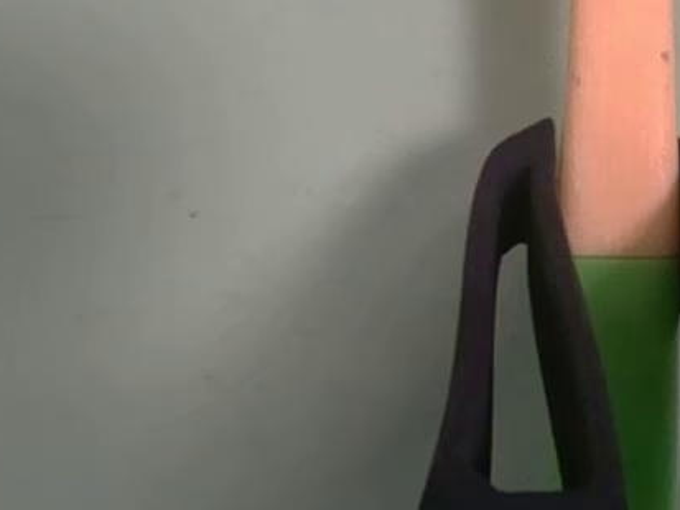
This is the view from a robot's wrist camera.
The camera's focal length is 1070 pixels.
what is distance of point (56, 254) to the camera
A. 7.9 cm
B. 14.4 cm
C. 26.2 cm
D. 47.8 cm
B

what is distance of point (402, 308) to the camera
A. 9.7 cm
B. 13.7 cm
B

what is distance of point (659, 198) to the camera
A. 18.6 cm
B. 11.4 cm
B

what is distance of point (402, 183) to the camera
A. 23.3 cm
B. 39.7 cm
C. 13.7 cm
C

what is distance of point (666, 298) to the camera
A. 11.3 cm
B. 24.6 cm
A

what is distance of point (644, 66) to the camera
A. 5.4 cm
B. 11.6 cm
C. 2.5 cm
B

